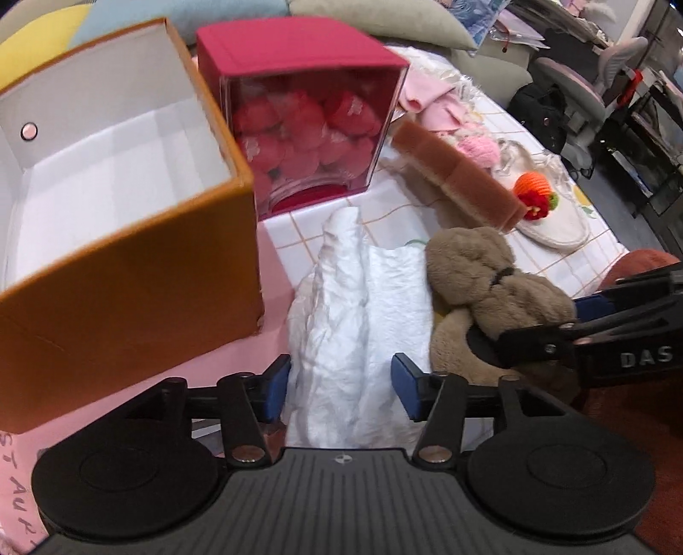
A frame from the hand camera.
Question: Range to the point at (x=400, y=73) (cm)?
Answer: 17.2

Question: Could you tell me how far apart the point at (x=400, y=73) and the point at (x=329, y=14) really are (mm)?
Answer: 418

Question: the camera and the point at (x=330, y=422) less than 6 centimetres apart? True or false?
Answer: False

